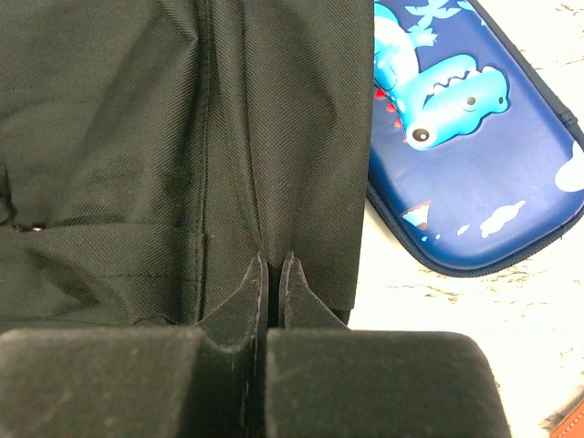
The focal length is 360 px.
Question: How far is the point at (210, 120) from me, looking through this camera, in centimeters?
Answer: Estimated at 18.4 centimeters.

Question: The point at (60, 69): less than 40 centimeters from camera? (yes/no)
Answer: Yes

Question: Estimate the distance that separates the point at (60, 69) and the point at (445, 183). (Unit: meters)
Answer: Just about 0.228 meters.

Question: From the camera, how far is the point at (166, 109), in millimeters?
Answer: Approximately 178 millimeters.

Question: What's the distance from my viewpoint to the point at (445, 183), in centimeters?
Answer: I'd say 17.9 centimeters.

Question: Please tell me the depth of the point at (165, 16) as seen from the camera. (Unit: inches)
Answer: 7.2 inches.

